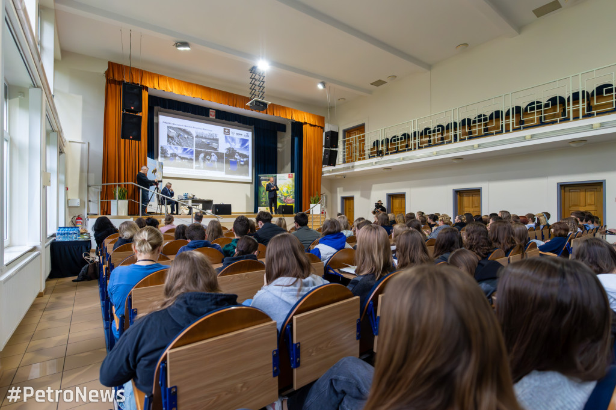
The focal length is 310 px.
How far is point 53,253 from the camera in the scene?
5098 mm

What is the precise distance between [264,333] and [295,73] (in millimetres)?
9827

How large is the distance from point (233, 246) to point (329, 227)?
1.10 m

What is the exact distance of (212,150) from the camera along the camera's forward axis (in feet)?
37.3

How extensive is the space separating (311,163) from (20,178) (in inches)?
383

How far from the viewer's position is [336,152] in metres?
12.0

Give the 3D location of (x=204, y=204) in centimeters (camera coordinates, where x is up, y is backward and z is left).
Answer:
(1, -977, 326)

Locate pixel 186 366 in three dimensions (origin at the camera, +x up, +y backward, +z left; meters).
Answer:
(-0.56, -1.07, 0.42)

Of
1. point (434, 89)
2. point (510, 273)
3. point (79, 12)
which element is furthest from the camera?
point (434, 89)

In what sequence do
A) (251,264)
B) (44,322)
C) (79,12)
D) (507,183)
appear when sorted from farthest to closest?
(507,183)
(79,12)
(44,322)
(251,264)

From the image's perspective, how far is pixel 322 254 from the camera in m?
3.36

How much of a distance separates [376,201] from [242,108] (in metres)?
5.96

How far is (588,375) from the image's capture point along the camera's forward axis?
73 cm

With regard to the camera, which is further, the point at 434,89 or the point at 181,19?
the point at 434,89

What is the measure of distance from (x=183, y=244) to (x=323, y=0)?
6.17 meters

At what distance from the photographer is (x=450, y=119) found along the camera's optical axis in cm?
957

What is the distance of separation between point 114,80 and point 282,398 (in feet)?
32.6

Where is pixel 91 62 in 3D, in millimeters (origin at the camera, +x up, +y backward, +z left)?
(4033, -8758, 6130)

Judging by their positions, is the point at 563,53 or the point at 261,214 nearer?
the point at 261,214

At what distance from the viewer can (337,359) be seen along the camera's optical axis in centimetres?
160

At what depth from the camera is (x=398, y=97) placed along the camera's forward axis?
11234 millimetres

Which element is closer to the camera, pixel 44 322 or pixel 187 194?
pixel 44 322

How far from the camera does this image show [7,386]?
2.13 m
